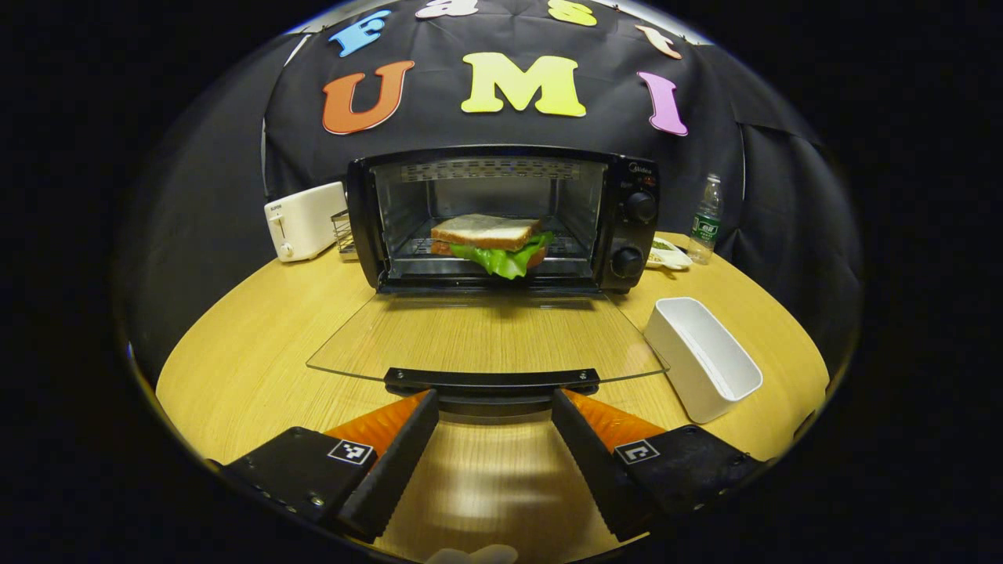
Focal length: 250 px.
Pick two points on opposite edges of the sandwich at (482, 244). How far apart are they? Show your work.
True size ≈ 12.9 cm
Endpoints: (432, 240), (545, 251)
Size in pixels = √((545 - 432)² + (251 - 240)²) = 114 px
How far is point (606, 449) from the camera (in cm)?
7.0
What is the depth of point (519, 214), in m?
0.433
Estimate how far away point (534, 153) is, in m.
0.199
